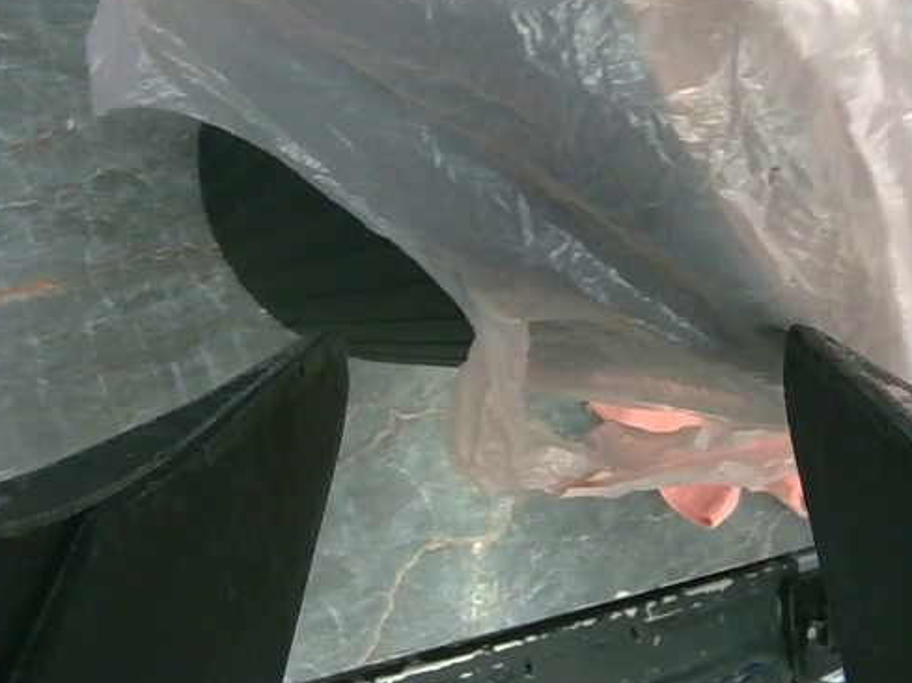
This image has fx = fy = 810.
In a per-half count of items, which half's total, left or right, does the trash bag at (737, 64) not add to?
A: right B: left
B

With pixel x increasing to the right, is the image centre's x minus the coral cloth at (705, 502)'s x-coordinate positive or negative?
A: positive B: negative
B

